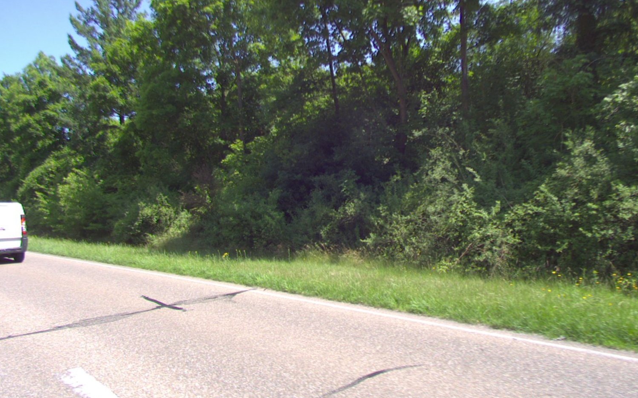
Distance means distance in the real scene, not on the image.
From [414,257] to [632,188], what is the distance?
496 centimetres

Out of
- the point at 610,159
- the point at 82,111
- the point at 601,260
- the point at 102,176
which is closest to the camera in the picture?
the point at 601,260

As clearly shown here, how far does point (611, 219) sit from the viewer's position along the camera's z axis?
8.21 metres

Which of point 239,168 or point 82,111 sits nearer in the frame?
point 239,168

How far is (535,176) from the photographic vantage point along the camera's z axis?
37.1 ft

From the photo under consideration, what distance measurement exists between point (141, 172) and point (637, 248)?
27.7 meters

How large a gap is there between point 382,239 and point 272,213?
13.2 feet

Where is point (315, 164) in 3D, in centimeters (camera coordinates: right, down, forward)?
(-14, -135, 1719)

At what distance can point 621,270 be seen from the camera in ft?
25.9

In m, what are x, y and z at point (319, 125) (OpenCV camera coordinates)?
(0.05, -3.23, 19.26)

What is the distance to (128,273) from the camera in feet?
36.0

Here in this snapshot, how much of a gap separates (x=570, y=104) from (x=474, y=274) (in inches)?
222

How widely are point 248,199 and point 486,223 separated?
32.7ft

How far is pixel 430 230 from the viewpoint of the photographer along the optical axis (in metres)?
11.5

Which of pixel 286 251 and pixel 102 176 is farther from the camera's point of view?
pixel 102 176

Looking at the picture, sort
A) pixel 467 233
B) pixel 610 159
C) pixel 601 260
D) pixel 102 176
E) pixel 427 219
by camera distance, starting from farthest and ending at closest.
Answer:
pixel 102 176
pixel 427 219
pixel 467 233
pixel 610 159
pixel 601 260

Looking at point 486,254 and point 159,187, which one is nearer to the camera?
point 486,254

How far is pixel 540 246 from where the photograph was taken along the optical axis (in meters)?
8.87

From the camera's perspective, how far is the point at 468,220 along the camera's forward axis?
1006 cm

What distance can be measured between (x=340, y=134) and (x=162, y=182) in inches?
541

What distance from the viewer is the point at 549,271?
8518mm

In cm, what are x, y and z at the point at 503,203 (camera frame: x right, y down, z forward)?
(441, 11, 1001)

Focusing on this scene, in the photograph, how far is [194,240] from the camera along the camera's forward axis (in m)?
18.8
